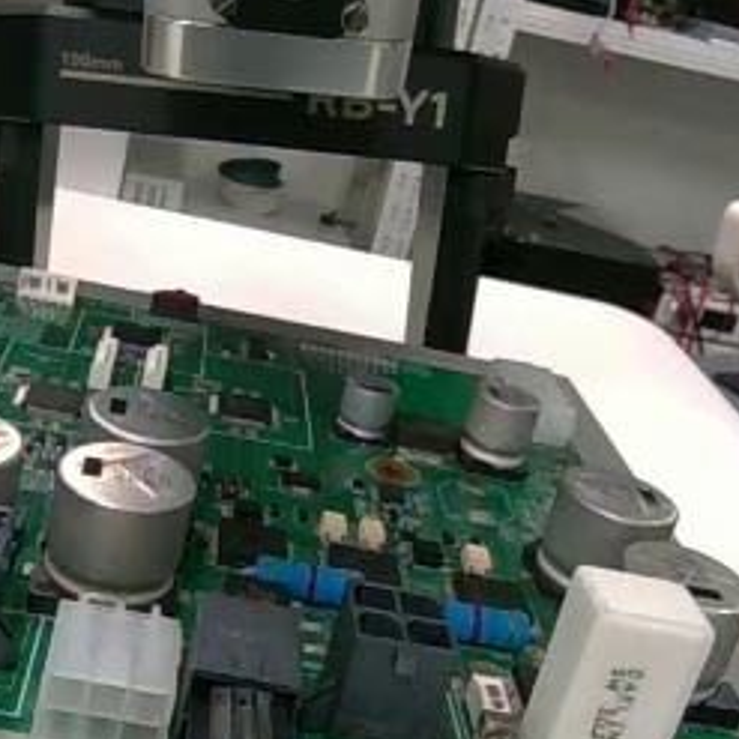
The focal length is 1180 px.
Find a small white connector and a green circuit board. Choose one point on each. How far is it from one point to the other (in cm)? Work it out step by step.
Small white connector: at (121, 683), depth: about 12.6 cm
Green circuit board: at (297, 465), depth: about 20.6 cm
Offset in the image plane: about 2.7 cm
Depth offset = 20.6 - 12.6 = 8.0 cm
Straight-line distance = sqrt(offset in the image plane^2 + depth offset^2) = sqrt(2.7^2 + 8.0^2) = 8.4 cm
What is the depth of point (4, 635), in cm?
13.8
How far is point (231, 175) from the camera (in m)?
2.81
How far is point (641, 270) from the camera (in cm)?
265.7
